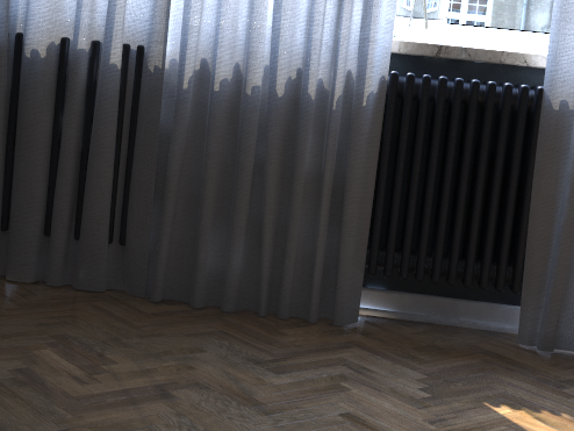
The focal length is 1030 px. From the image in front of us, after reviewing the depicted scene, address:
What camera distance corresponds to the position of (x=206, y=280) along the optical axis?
3.02 m

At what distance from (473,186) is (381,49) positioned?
495 mm

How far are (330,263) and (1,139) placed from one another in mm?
1040

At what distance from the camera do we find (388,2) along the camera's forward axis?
289 cm

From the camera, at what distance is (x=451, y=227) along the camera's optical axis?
307 centimetres

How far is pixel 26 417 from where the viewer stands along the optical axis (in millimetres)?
2041

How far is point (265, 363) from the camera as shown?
257 cm

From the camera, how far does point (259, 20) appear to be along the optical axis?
2.87 metres

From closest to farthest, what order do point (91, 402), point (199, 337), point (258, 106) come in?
point (91, 402), point (199, 337), point (258, 106)

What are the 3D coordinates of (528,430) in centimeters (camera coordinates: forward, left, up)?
(230, -52, -47)

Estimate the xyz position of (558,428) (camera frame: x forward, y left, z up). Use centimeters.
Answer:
(233, -60, -47)

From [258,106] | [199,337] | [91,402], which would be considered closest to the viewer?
[91,402]

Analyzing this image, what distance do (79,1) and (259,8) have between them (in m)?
0.54

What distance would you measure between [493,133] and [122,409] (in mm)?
1468

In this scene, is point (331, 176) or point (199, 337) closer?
point (199, 337)

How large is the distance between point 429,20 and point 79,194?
1.16m

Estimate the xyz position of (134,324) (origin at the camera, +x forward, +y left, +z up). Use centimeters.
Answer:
(278, 41, -29)

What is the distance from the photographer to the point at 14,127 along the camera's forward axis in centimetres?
305

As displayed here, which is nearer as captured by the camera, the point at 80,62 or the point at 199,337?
the point at 199,337

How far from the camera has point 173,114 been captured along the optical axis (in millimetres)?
2939

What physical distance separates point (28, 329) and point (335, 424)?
0.88 m

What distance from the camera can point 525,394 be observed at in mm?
2552

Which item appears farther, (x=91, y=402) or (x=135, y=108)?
(x=135, y=108)
